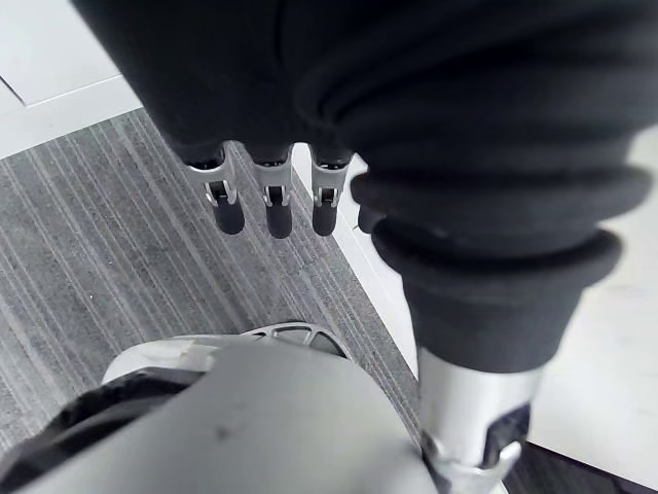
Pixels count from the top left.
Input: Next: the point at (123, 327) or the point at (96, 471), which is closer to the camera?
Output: the point at (96, 471)
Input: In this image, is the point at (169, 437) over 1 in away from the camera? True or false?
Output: true
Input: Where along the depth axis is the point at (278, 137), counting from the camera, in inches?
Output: 3.3 in
